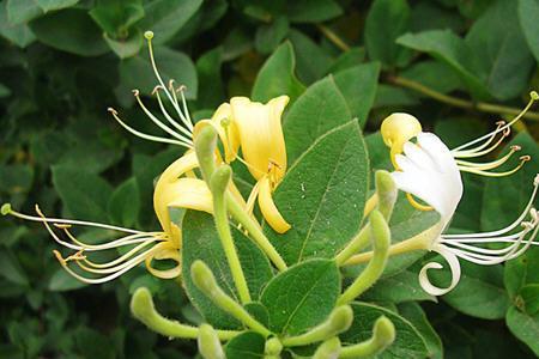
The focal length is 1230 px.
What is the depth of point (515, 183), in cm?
32.6
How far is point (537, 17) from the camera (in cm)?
34.1
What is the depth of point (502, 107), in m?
0.381
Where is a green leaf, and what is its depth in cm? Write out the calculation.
Pixel: (323, 195)
Endpoints: (295, 262), (355, 121)
Span in pixels = √((355 − 295)² + (262 − 121)²) = 153 px
True span ≈ 3.4 cm
Distance from the camera = focal length × true span / span in pixels = 1230 × 3.4 / 153 = 27.3 cm
